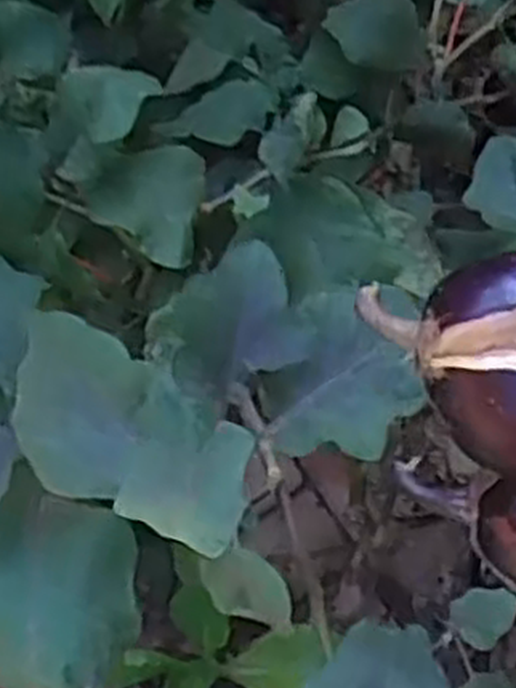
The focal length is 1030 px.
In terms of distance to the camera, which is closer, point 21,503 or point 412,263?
point 21,503

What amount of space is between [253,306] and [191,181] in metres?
0.285

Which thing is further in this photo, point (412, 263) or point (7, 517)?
point (412, 263)

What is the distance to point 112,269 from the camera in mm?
876

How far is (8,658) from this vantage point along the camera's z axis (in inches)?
24.29

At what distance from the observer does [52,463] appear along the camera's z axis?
1.804ft

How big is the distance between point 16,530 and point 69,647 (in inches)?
3.06

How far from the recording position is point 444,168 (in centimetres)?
141.9

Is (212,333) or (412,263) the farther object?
(412,263)

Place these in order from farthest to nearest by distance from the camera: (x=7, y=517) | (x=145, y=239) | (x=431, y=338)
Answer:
(x=145, y=239)
(x=7, y=517)
(x=431, y=338)

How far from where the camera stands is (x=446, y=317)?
336 millimetres

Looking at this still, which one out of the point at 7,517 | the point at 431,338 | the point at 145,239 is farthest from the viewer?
the point at 145,239

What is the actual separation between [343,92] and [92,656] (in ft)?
1.514

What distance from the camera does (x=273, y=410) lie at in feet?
1.683

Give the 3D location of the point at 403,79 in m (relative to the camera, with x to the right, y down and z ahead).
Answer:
(0.110, -0.198, 0.796)

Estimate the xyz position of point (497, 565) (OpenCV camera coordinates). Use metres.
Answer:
(0.092, 0.085, 0.386)

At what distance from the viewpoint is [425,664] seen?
0.474 m

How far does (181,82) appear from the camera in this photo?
935mm

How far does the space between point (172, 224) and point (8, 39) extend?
0.528 ft

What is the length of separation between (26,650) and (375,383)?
275mm

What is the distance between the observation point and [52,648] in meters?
0.620

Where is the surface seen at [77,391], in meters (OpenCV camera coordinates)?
(-0.093, 0.025, 0.542)

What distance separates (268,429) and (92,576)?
18.9 centimetres
